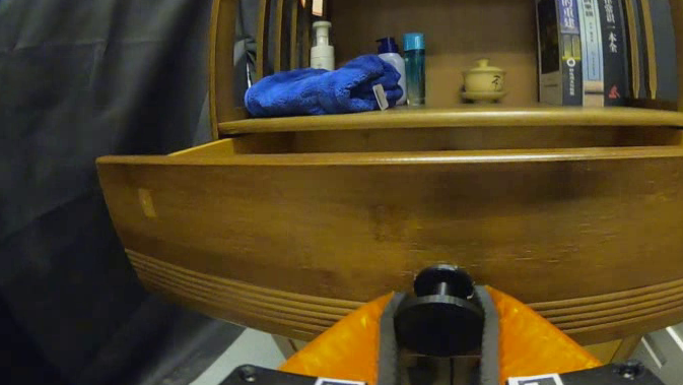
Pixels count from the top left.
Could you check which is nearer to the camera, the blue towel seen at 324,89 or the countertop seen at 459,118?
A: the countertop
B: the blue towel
A
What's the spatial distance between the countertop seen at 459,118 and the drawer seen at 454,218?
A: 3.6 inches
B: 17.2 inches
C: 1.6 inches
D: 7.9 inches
D
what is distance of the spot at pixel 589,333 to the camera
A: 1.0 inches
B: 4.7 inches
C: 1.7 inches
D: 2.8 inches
B
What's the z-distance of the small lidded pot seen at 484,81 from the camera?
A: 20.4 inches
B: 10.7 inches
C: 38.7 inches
A
